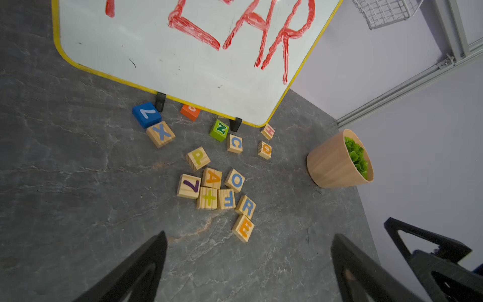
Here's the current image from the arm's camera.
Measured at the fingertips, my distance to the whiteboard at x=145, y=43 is 27 cm.
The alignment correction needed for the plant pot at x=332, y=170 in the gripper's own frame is 23 cm right and 15 cm down.
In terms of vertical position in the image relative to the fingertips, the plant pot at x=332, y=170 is further up.
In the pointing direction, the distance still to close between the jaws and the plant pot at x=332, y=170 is 29 cm.
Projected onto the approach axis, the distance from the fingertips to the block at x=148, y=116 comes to 19 cm.
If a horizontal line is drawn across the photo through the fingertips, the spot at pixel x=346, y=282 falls below it.
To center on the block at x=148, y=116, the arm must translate left.
